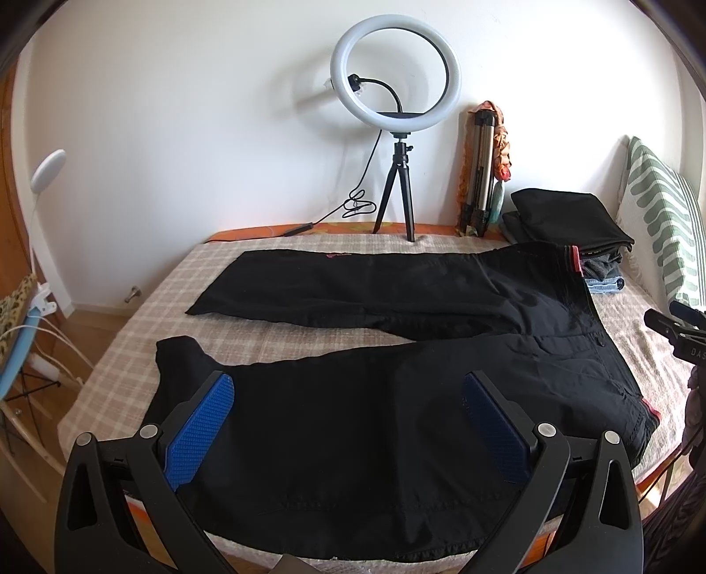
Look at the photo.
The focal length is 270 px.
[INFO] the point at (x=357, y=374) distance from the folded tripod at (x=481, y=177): 49.8 centimetres
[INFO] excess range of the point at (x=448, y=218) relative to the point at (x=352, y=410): 39.6 centimetres
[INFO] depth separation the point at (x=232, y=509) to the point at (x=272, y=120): 36.3 centimetres
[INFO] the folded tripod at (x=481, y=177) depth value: 50.5 centimetres
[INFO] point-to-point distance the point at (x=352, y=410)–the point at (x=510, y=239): 54.7 centimetres
